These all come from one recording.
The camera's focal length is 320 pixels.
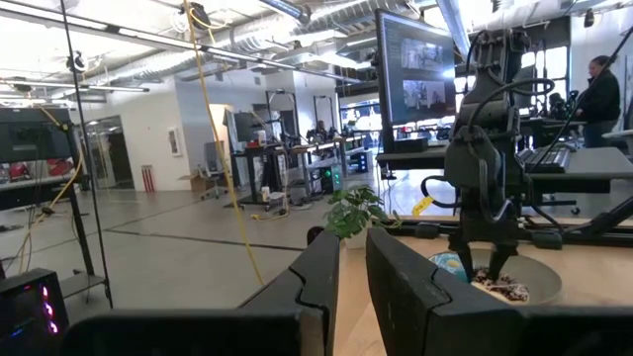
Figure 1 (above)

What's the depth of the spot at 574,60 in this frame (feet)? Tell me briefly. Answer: It's 15.6 feet away.
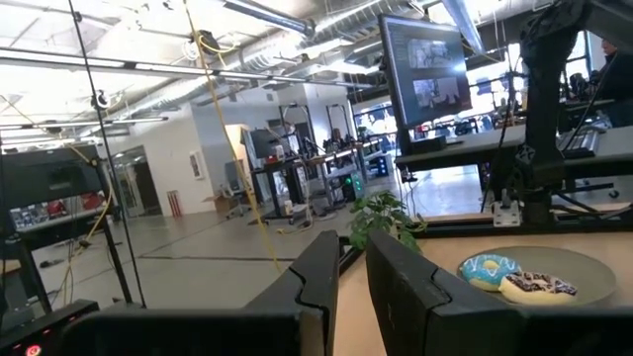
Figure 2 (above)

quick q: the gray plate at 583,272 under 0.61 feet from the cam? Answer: no
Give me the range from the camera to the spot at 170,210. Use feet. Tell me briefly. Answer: It's 19.8 feet away.
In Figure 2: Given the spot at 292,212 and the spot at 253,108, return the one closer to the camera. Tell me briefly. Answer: The spot at 292,212 is closest.
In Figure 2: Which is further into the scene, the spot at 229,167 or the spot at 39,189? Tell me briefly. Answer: Probably the spot at 229,167.
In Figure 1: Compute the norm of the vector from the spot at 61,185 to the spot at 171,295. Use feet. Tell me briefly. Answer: My estimate is 3.8 feet.
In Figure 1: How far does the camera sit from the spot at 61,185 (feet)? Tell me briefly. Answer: Close to 7.7 feet.
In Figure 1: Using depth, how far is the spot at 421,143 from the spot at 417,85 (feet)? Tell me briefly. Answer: It's about 0.9 feet.
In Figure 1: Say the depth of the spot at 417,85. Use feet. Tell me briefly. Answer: 4.3 feet or so.
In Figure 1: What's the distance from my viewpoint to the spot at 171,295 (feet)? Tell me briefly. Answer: It's 7.7 feet away.
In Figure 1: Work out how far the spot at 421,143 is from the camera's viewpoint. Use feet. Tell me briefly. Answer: Estimated at 4.1 feet.
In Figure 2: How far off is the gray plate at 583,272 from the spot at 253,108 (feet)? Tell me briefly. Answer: Roughly 18.5 feet.
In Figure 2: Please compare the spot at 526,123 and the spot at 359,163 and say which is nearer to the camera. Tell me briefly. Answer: The spot at 526,123, by the look of it.
